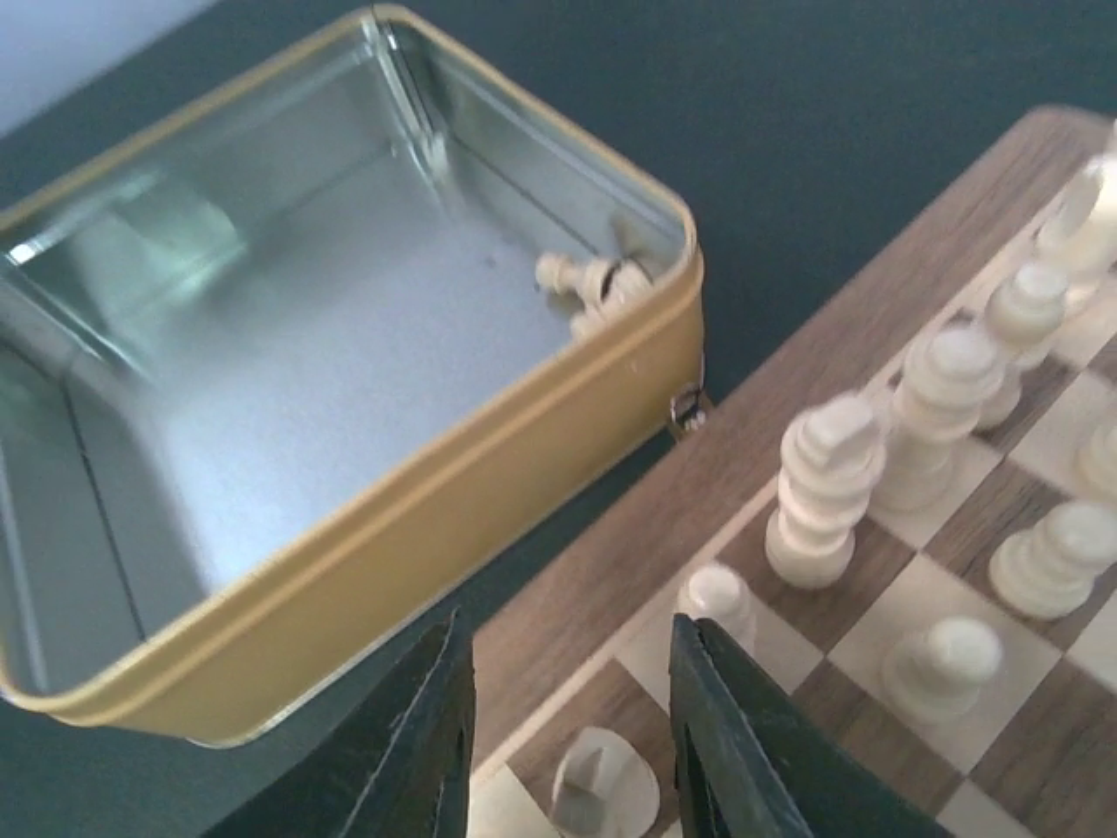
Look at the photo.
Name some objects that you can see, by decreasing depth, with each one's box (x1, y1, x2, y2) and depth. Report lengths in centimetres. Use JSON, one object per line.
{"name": "tan plastic bin", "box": [0, 7, 703, 745], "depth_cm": 24.1}
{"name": "white chess piece", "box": [536, 253, 651, 309], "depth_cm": 20.8}
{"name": "white chess piece", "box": [569, 307, 607, 340], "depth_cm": 20.8}
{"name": "wooden chessboard", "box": [469, 108, 1117, 838], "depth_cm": 14.7}
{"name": "white chess piece", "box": [1035, 152, 1117, 314], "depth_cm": 14.5}
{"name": "white chess piece", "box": [1075, 416, 1117, 506], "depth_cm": 13.9}
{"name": "white chess piece", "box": [550, 728, 660, 838], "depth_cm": 13.2}
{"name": "white chess piece", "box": [976, 262, 1068, 429], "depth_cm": 12.5}
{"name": "white chess piece", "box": [990, 501, 1117, 620], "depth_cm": 12.1}
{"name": "white chess piece", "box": [873, 325, 1005, 512], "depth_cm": 11.1}
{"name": "white chess piece", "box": [881, 616, 1004, 725], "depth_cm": 11.1}
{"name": "white chess piece", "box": [677, 562, 756, 653], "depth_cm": 10.6}
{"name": "white chess piece", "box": [764, 393, 885, 588], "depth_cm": 10.3}

